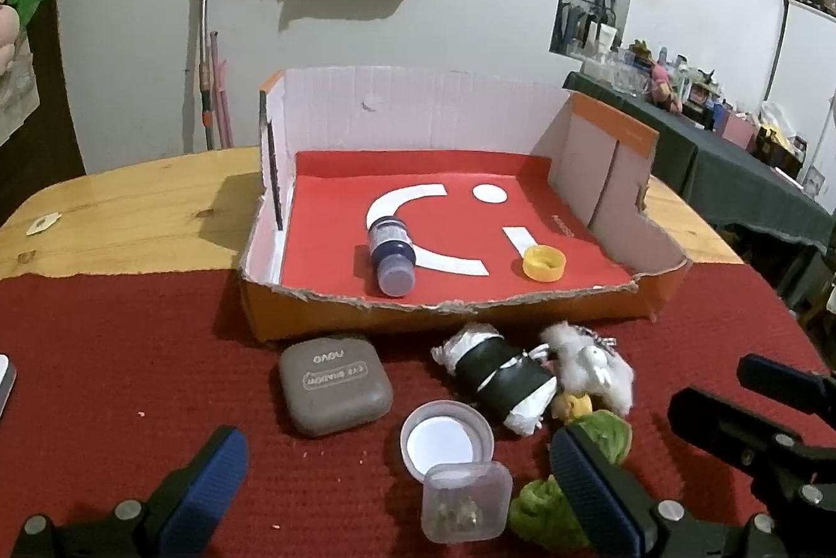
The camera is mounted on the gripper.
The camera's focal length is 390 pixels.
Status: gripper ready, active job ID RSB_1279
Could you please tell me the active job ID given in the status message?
RSB_1279
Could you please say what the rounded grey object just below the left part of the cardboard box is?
It is an eye shadow case.
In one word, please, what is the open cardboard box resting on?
Table
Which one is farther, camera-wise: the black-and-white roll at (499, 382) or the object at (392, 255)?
The object at (392, 255) sits farther back.
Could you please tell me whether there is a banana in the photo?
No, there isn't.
